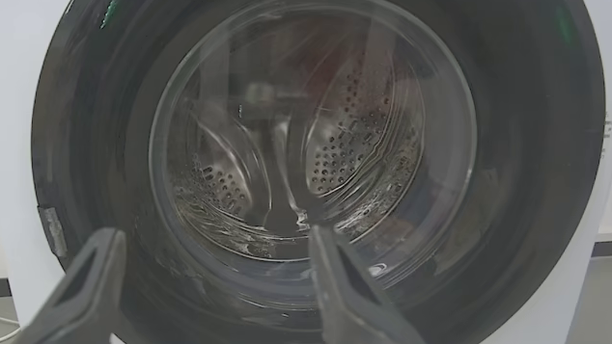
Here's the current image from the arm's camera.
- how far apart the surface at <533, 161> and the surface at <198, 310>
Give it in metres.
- The 3D distance between the surface at <533, 161> and the surface at <198, 310> comes to 0.340 m.
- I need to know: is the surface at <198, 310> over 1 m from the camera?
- No
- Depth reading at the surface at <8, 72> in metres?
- The camera sees the surface at <8, 72> at a depth of 0.370 m.
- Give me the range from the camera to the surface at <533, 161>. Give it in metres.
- The camera sees the surface at <533, 161> at a depth of 0.458 m.
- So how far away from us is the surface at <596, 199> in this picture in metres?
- In camera coordinates, the surface at <596, 199> has a depth of 0.523 m.
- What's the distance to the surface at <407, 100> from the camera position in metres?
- The distance from the camera to the surface at <407, 100> is 0.485 m.
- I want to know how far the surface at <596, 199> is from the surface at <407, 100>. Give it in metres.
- The Euclidean distance from the surface at <596, 199> to the surface at <407, 100> measures 0.220 m.
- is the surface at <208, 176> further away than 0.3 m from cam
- Yes
